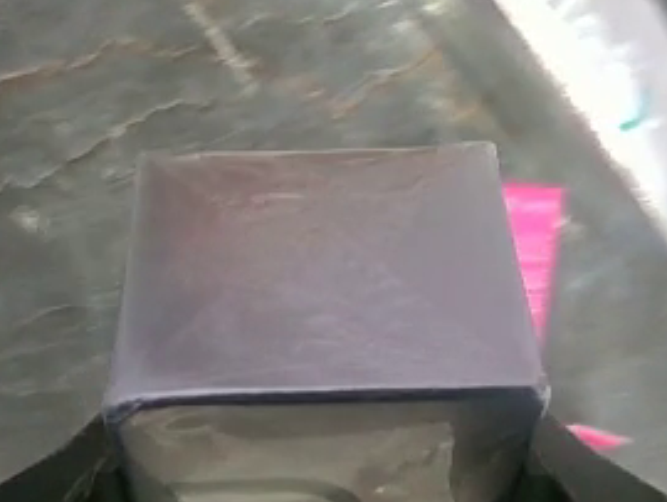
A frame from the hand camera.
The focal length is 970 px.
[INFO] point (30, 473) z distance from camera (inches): 4
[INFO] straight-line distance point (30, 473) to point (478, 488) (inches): 2
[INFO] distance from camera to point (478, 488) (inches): 4
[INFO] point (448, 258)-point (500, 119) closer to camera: point (448, 258)
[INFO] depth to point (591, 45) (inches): 11
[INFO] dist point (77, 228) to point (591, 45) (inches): 6
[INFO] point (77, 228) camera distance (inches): 9
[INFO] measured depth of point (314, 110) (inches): 11
